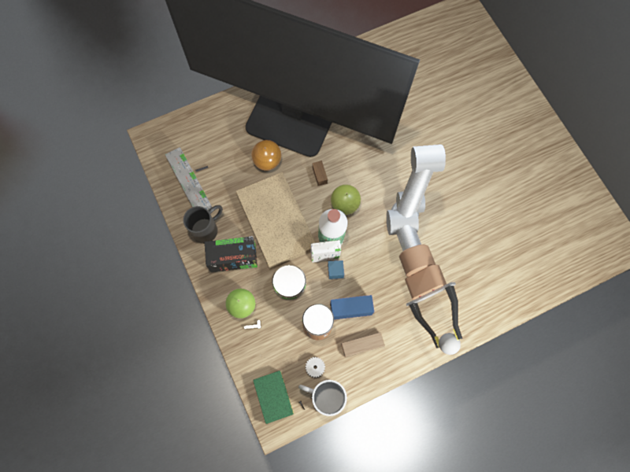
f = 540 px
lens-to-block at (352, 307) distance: 1.31 metres
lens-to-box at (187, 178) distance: 1.42 metres
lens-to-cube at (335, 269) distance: 1.36 metres
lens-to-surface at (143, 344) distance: 2.23 metres
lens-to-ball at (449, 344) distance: 1.06 metres
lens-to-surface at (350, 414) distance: 2.16 metres
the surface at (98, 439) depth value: 2.12 metres
